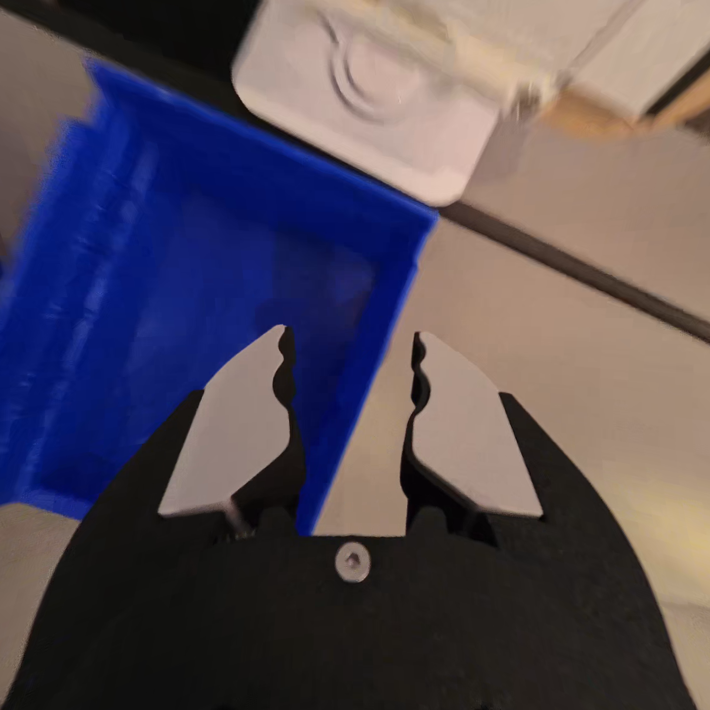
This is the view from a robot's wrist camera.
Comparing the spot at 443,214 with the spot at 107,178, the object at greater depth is the spot at 443,214.
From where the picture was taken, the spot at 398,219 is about 19 cm away.
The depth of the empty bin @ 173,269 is 27 cm.
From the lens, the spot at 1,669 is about 27 cm away.
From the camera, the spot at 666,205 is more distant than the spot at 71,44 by 4 cm.
